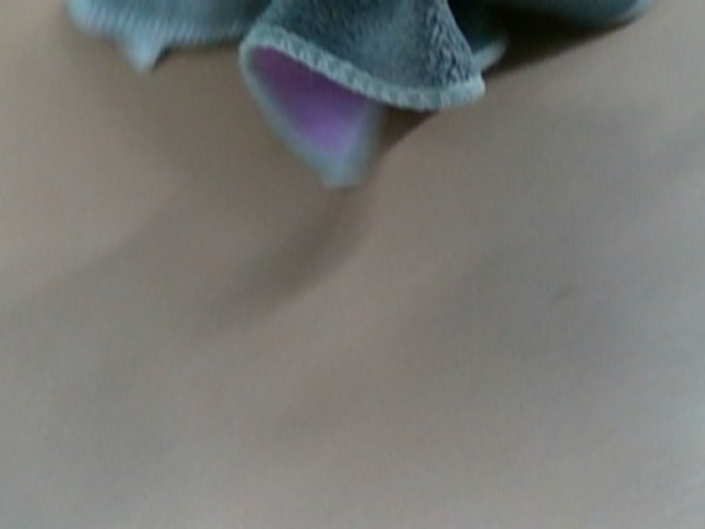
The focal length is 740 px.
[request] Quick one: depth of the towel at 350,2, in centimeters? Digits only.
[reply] 16
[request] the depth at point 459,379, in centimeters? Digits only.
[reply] 18
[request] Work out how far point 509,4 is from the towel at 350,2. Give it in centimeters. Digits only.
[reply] 10
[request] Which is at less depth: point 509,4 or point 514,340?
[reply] point 514,340
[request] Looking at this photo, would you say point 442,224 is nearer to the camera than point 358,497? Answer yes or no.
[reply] No
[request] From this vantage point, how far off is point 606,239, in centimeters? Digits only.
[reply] 20
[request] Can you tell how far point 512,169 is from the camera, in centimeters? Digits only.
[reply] 21
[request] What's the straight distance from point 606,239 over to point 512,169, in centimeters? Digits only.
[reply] 3
